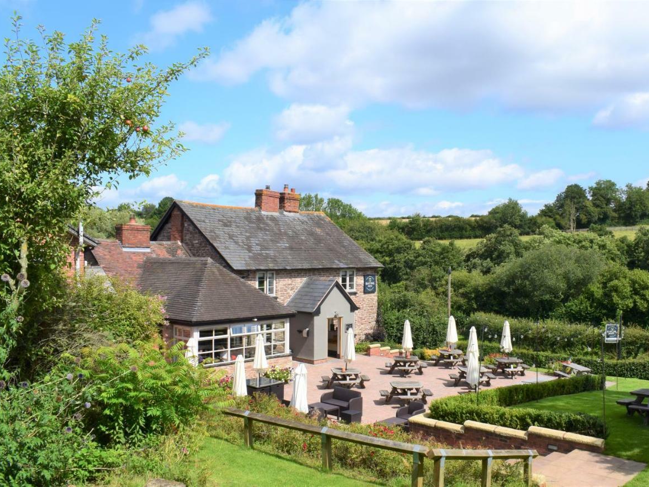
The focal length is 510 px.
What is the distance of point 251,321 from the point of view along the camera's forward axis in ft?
67.4

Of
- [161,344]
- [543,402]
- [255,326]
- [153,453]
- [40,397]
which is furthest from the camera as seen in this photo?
[255,326]

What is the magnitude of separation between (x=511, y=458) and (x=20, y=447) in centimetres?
709

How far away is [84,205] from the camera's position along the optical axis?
29.9 feet

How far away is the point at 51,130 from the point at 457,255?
41262 millimetres

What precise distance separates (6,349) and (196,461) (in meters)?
3.29

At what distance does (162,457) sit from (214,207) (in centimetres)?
2052

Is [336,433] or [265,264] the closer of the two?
[336,433]

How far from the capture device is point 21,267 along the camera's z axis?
8.31 meters

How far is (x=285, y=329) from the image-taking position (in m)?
22.5

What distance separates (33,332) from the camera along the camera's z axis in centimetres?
1014

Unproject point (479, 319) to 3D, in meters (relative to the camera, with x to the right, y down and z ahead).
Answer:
(9.04, 4.44, 29.86)

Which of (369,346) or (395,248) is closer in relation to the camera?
(369,346)

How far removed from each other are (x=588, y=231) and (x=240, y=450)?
48.5 meters

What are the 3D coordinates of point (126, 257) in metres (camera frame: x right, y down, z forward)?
(-9.22, 0.68, 23.78)

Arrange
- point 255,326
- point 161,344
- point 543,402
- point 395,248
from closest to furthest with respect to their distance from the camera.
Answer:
point 161,344, point 543,402, point 255,326, point 395,248

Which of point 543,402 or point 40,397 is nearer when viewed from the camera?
point 40,397

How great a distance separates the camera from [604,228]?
169 ft

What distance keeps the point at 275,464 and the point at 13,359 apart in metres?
5.81

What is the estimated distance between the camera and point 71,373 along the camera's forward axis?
6838mm

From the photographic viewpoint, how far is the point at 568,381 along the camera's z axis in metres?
18.4

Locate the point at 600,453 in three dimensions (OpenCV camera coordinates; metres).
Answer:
(5.90, 4.50, 10.96)

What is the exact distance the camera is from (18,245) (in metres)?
8.51
